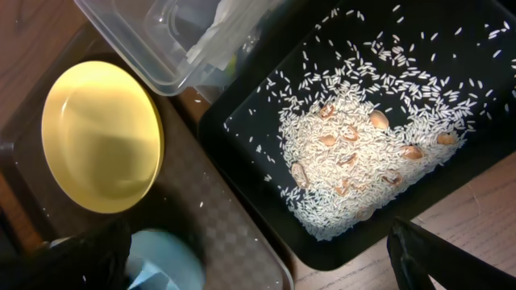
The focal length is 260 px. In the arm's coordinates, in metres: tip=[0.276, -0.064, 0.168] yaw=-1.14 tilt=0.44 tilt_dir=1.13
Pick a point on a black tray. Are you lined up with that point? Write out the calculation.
Black tray: pixel (492, 142)
Where the gripper would land: (307, 163)
Offset right in the image ~ 0.149 m
Offset up in the image ~ 0.026 m
Image right, in the arm's axes = (cos(yaw), sin(yaw)) = (cos(-1.14), sin(-1.14)) = (0.418, -0.909)
Image up, in the arm's axes = (-sin(yaw), cos(yaw)) = (0.909, 0.418)
Move = offset right * image right + offset up * image up = 0.149 * (0.418, -0.909) + 0.026 * (0.909, 0.418) = (0.086, -0.125) m
Goal = tip + move = (0.276, -0.064) + (0.086, -0.125) = (0.362, -0.189) m
Length of the move = sqrt(0.086**2 + (-0.125)**2) = 0.152 m
Lined up (within 0.02 m)? 0.152 >= 0.02, so no
